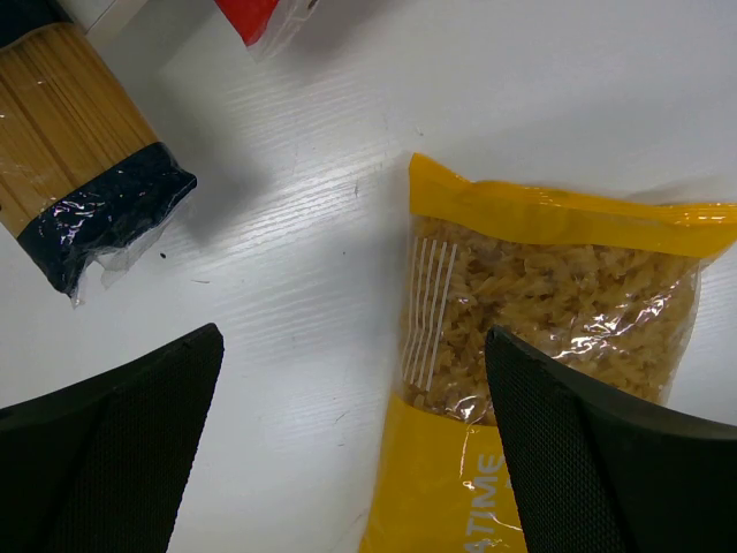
Pixel (x=373, y=43) is farther from the camera than pixel (x=577, y=410) by 7 inches.
Pixel (x=84, y=313) is farther from the camera than pixel (x=154, y=167) by 4 inches.
Pixel (x=220, y=66) is farther from the camera than pixel (x=594, y=522) by 7 inches.
The 3D distance between pixel (x=373, y=43) and pixel (x=154, y=167) comes to 6 inches.
From the lens, pixel (x=28, y=331) is about 12 inches away.
In the real scene, pixel (x=220, y=66) and pixel (x=594, y=522) are separated by 11 inches, point to point.
